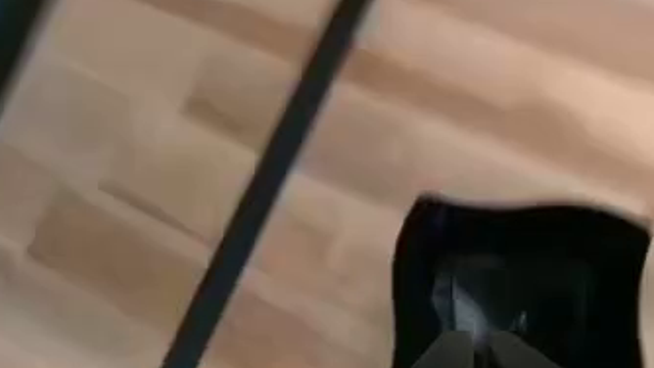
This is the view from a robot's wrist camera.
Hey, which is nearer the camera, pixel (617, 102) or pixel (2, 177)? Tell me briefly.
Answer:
pixel (617, 102)
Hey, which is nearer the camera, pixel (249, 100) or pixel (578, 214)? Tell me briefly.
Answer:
pixel (578, 214)
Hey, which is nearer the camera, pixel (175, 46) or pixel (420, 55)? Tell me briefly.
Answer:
pixel (420, 55)
